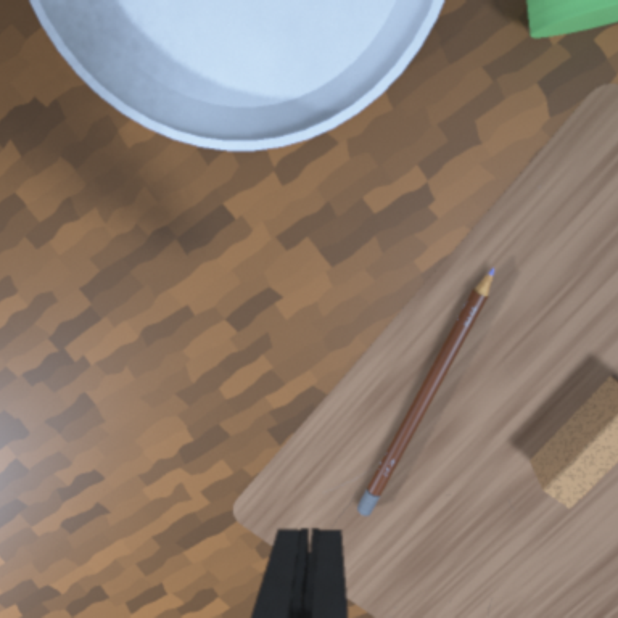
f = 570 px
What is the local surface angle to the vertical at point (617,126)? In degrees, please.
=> 90°
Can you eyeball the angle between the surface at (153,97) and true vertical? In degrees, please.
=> 58°
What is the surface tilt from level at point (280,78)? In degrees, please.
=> 0°
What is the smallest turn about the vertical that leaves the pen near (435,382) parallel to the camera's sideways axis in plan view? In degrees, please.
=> 67°
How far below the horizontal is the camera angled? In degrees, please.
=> 72°
